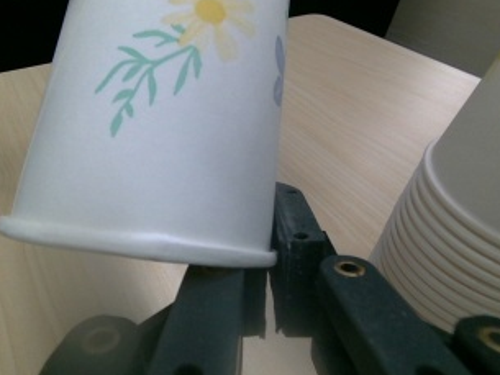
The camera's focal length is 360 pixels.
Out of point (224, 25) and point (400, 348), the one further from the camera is point (224, 25).
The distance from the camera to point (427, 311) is 14.8 centimeters.
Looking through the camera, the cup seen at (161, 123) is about 6.6 centimeters away.
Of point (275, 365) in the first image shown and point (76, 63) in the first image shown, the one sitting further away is point (275, 365) in the first image shown.
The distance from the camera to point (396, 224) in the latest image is 15.8 centimeters.
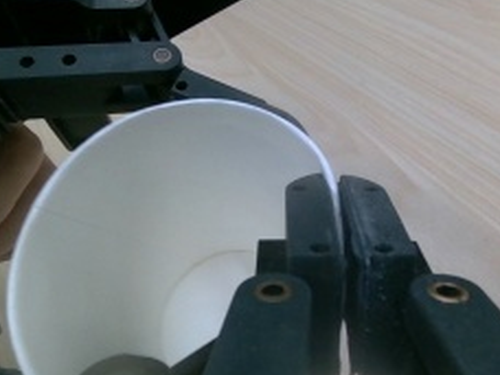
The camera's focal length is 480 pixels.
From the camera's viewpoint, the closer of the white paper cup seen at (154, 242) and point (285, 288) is point (285, 288).
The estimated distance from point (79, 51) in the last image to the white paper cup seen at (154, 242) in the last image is 5.5 centimeters.
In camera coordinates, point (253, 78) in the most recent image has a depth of 37.1 centimeters.
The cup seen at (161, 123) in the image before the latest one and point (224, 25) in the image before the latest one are 2.4 centimeters apart.
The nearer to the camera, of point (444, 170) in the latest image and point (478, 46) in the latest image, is point (444, 170) in the latest image.
